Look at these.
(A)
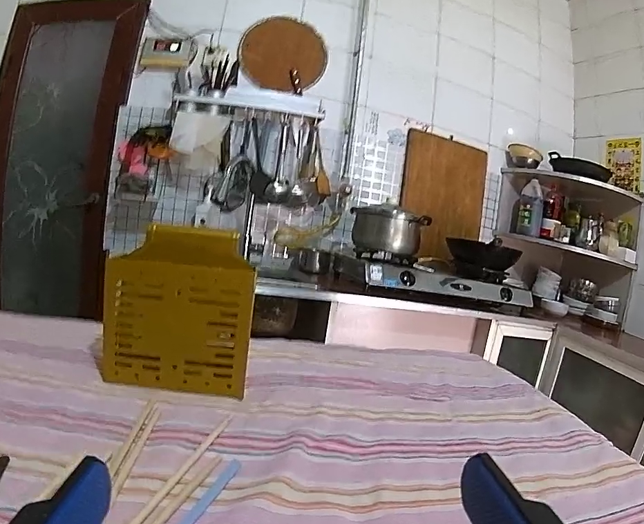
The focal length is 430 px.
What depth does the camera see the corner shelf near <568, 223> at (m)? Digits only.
1.84
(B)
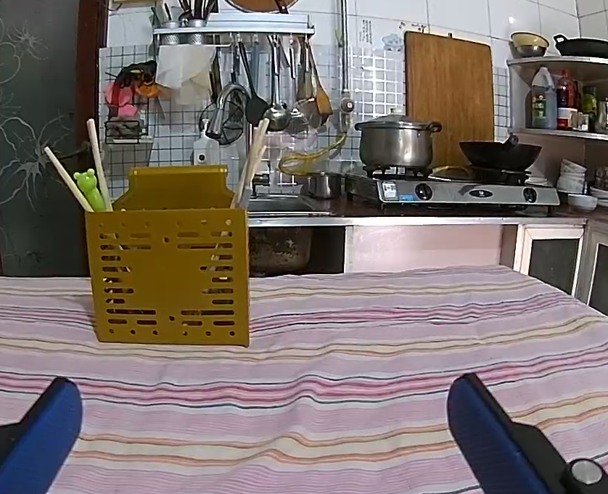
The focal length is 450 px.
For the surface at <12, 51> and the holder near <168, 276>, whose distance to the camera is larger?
surface at <12, 51>
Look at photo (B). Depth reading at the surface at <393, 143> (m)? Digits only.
1.37
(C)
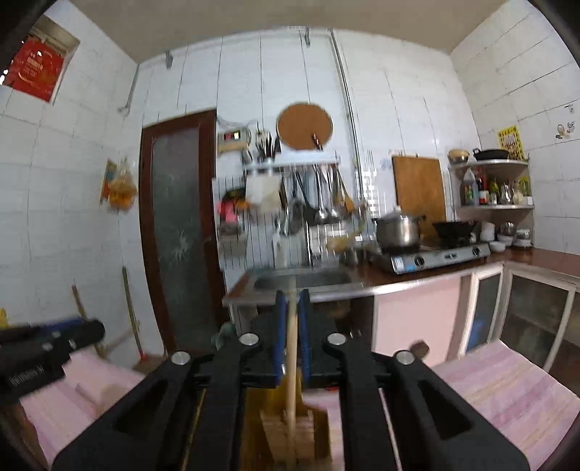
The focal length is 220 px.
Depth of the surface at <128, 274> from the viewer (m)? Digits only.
1.45
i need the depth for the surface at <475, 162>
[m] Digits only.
1.17
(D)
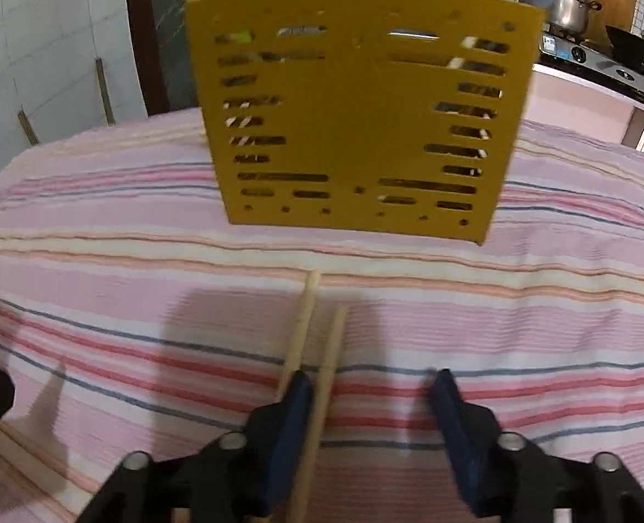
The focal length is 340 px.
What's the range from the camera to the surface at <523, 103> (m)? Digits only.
0.12
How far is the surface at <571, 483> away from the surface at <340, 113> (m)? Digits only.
0.16
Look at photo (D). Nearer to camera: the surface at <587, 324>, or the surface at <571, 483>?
surface at <571, 483>
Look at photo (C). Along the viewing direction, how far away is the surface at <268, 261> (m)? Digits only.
1.42
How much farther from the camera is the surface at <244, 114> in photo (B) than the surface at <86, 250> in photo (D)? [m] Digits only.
1.34
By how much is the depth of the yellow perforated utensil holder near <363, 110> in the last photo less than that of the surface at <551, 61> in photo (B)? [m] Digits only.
1.49
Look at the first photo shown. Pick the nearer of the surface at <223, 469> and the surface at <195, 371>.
surface at <223, 469>
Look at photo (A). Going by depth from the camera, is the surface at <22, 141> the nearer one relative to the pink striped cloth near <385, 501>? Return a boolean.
False
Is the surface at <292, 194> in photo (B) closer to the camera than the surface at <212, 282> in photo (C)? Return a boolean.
False
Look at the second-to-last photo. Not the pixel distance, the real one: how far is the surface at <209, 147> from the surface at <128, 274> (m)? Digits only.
1.19
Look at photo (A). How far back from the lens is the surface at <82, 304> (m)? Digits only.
1.60
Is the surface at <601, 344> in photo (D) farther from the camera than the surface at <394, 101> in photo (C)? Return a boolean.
False
